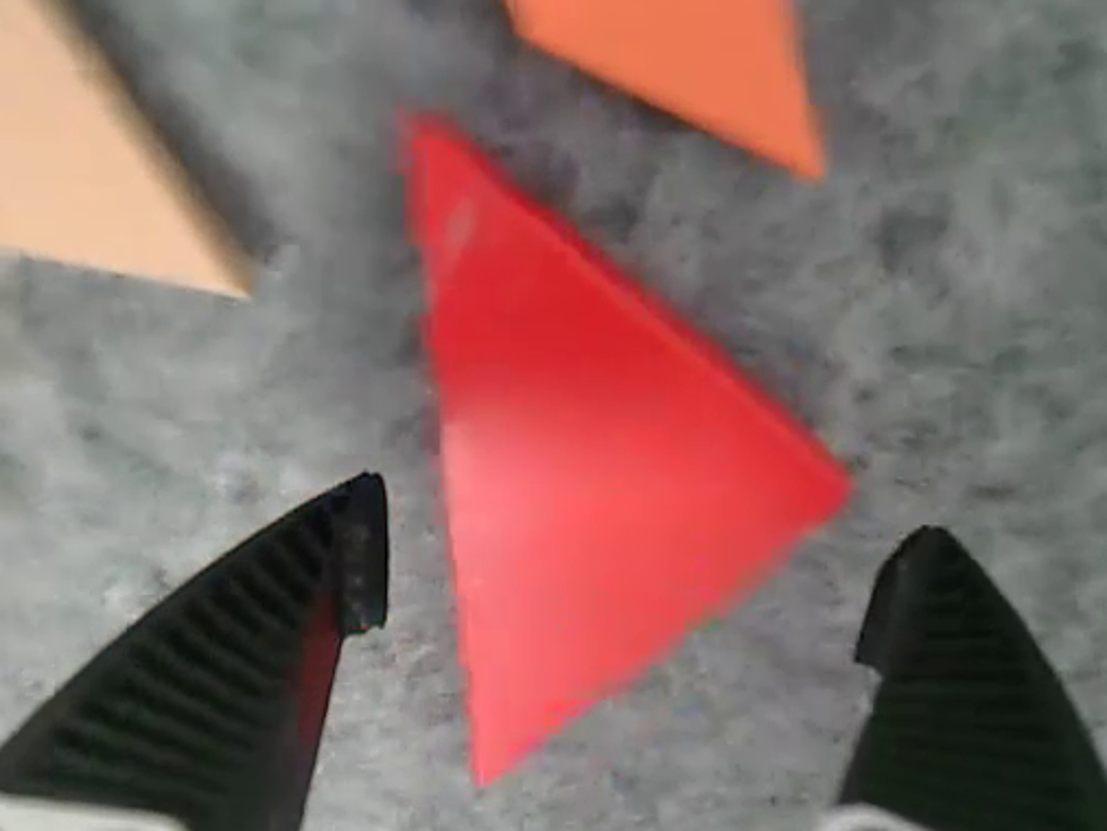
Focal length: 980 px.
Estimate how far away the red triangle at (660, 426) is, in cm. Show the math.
Real size ≈ 4.1 cm
Endpoints: (443, 451), (787, 413)
Apparent size = sqrt((787 - 443)^2 + (451 - 413)^2) = 346 px
Distance = focal length * real size / apparent size = 980 * 4.1 / 346 = 11.6 cm
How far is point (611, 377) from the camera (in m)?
0.113
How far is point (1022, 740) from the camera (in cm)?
8.3
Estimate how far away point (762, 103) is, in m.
0.104
